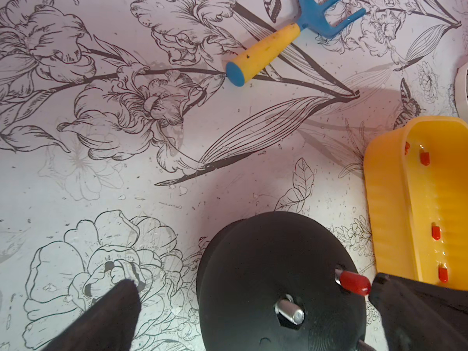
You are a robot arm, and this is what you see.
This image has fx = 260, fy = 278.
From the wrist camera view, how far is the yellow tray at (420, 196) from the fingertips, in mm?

366 millimeters.

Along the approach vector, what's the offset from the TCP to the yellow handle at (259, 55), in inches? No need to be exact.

8 inches.

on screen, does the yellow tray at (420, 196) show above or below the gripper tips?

Above.

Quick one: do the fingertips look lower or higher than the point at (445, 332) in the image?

Higher.

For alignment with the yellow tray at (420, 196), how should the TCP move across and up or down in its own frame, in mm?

Right: 231 millimeters, down: 142 millimeters.

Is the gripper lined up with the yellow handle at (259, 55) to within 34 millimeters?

No.

